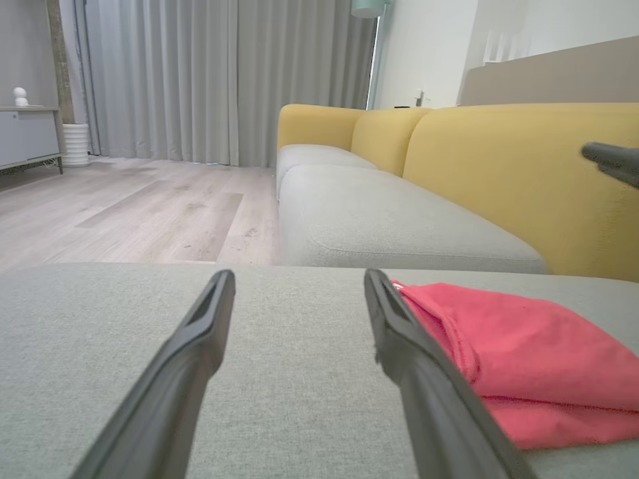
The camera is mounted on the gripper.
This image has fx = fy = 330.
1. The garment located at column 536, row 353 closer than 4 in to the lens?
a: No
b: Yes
a
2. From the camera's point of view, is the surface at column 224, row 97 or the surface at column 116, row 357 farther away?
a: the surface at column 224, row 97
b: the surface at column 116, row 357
a
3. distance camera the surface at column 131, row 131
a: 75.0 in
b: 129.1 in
b
